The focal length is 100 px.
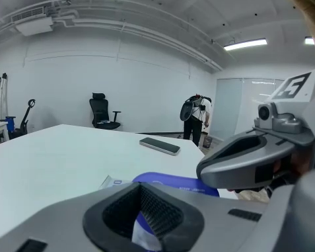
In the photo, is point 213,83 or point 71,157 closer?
point 71,157

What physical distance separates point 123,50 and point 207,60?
9.222 feet

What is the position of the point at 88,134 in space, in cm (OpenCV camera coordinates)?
(-34.5, 3.9, 42.2)

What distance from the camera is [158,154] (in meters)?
0.336

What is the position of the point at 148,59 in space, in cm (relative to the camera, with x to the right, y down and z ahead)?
(-20.3, -193.5, 262.9)

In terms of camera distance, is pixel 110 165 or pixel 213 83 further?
pixel 213 83

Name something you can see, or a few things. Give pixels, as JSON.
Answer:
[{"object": "lid", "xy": [178, 183]}, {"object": "person", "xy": [195, 118]}]

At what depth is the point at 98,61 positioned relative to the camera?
2010 millimetres

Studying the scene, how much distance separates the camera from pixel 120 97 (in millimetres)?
2483

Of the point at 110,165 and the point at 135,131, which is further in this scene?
the point at 135,131

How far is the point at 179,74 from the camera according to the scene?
324.1 cm

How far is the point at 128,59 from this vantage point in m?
2.369

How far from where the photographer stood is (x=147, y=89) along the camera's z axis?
281.2 centimetres

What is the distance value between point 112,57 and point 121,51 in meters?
0.321

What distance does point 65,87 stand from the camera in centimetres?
172.4

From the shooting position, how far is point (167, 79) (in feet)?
10.035

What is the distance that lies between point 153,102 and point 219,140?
116.39 inches

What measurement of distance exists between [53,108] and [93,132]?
8.237ft
